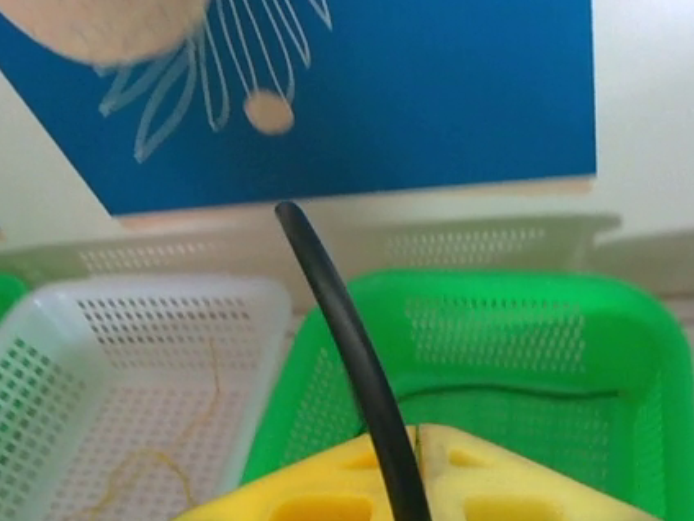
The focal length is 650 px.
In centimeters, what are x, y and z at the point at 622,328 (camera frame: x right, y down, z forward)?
(18.7, 4.6, 42.3)

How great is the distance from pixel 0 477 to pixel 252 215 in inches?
11.19

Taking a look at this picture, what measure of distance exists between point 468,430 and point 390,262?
162mm

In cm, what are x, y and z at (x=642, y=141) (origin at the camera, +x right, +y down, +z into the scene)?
(20.4, -8.2, 42.2)

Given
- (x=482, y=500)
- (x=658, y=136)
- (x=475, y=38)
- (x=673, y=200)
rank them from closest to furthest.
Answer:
(x=482, y=500) < (x=475, y=38) < (x=658, y=136) < (x=673, y=200)

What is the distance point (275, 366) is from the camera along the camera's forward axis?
0.46 metres

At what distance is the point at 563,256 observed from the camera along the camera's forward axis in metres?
0.52

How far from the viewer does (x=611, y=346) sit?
1.443ft

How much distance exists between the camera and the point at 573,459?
17.65 inches

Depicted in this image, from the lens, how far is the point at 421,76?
41.9 cm

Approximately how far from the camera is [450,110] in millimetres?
436

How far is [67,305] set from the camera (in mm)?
585

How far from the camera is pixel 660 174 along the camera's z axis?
44.1 centimetres

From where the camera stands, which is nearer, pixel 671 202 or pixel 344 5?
pixel 344 5

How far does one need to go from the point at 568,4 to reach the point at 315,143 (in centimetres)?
20.5

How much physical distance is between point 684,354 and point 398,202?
0.24m

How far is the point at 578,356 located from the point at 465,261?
0.13 meters

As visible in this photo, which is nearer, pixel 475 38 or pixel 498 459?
pixel 498 459

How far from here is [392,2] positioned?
1.260ft

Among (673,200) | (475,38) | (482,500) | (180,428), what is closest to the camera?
(482,500)

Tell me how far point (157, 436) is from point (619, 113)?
0.45m

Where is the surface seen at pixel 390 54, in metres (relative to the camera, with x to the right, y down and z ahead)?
(0.029, -0.134, 0.412)

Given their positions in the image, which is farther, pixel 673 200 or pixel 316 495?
pixel 673 200
